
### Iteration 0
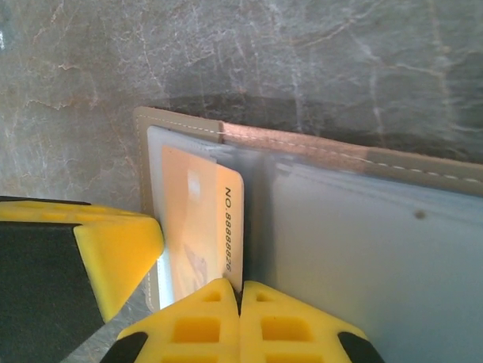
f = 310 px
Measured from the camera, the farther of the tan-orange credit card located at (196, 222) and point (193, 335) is the tan-orange credit card located at (196, 222).
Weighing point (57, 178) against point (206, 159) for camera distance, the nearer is point (206, 159).
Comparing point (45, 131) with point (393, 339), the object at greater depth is point (45, 131).

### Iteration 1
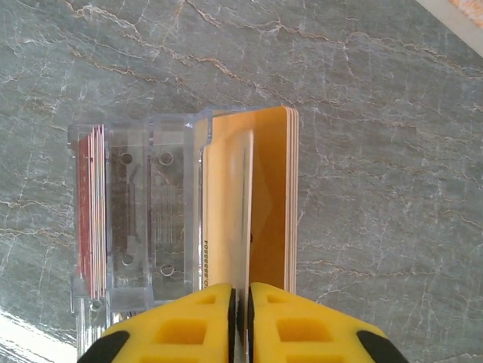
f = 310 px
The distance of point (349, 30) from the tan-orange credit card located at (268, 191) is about 7.2in.
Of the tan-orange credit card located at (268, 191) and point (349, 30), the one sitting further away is point (349, 30).
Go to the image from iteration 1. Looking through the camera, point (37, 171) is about 7.8in away.
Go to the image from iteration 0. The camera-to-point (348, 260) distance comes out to 3.1in.
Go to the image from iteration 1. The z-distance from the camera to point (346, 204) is 9.4in.
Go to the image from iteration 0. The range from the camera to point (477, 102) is 2.5in.
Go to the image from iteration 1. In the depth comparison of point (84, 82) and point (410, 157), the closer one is point (84, 82).
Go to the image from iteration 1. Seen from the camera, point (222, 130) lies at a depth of 5.0in.
